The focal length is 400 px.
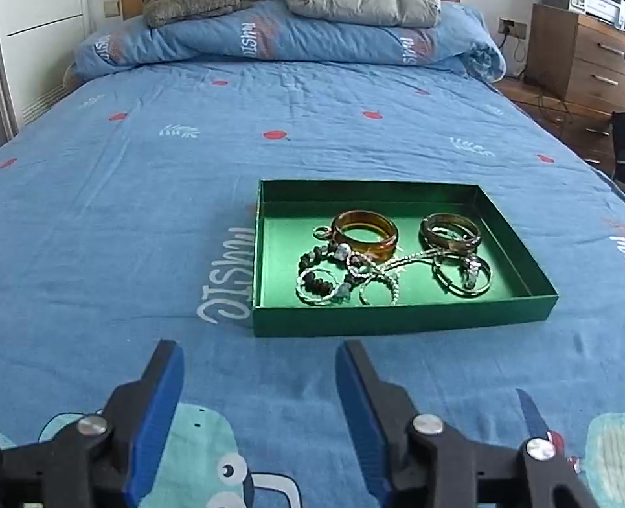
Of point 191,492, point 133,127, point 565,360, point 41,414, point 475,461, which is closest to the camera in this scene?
point 475,461

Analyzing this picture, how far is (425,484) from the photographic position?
67mm

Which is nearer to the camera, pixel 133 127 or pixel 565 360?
pixel 565 360

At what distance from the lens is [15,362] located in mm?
281

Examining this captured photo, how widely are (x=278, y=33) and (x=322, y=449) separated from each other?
4.114 feet

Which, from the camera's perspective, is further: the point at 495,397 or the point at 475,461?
the point at 495,397

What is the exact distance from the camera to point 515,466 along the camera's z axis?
70 millimetres

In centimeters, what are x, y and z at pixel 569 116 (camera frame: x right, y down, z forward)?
(120.4, -60.4, 147.0)

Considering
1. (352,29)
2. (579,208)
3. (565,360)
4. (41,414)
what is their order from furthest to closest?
(352,29)
(579,208)
(565,360)
(41,414)

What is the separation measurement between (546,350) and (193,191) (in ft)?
1.533

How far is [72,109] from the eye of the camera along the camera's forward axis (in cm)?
86.4

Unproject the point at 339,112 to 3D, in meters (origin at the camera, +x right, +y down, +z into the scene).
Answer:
(0.063, -0.300, 0.810)

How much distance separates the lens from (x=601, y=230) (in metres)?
0.510

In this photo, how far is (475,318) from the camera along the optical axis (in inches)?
13.42

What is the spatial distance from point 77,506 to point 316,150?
630mm

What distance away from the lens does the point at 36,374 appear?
277 millimetres

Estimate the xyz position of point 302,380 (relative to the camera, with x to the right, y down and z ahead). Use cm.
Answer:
(-0.6, 10.0, 30.3)

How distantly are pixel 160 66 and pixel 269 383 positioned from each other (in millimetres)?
1255

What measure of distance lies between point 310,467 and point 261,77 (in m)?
1.021

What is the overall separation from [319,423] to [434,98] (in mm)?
929

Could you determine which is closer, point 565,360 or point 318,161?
point 565,360

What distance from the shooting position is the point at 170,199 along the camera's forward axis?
499 mm

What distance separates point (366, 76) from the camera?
1105 millimetres
